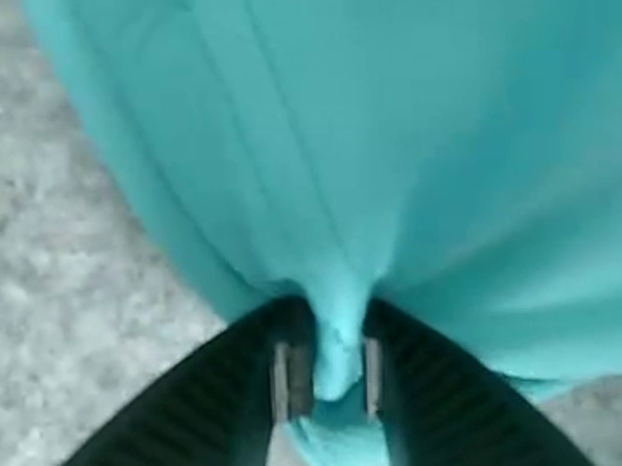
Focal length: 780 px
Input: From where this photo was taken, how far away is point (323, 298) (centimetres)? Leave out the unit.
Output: 14.1
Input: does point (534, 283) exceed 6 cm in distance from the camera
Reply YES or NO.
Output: YES
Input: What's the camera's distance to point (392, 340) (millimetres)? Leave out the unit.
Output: 119
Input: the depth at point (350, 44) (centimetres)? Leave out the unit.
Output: 12.6
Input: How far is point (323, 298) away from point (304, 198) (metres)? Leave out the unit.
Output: 0.019
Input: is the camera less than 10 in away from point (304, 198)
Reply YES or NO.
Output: YES
